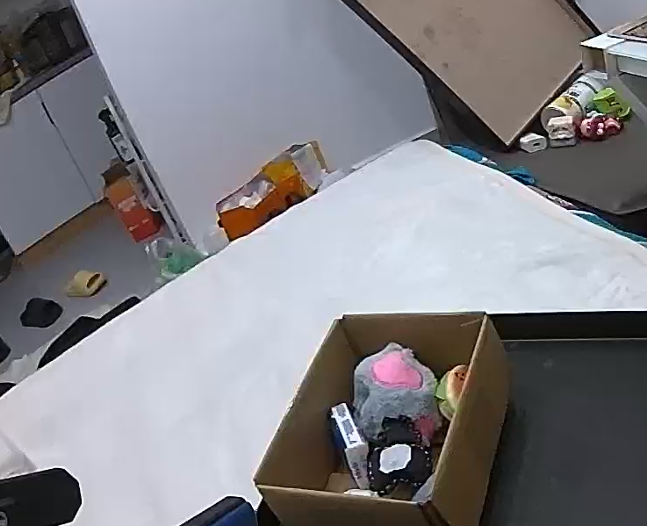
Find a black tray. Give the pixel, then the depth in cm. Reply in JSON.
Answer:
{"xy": [624, 452], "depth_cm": 48.3}

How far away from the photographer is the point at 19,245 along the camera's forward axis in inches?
116.46

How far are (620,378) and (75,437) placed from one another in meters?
0.70

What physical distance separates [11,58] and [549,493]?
327.1 centimetres

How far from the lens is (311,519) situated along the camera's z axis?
48.4 cm

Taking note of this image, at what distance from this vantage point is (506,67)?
1.10 metres

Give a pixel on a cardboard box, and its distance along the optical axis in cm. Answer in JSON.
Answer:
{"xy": [361, 522], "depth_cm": 45.6}

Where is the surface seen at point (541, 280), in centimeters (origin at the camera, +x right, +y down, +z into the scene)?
(24.4, 1.8, 70.9)

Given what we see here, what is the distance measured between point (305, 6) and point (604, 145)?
1.20 metres

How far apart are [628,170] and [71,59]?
269.3 centimetres

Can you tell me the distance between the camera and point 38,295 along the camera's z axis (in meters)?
2.58

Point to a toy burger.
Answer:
(455,386)

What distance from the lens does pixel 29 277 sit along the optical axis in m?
2.85

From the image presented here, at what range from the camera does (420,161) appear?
3.554 feet

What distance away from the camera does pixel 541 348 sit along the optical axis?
623 millimetres

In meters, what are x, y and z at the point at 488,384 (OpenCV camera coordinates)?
(0.135, 0.099, 0.520)

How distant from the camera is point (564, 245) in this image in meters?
0.74

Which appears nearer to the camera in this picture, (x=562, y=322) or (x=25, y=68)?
(x=562, y=322)

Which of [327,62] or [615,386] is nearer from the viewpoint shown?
[615,386]

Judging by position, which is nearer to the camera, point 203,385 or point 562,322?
point 562,322
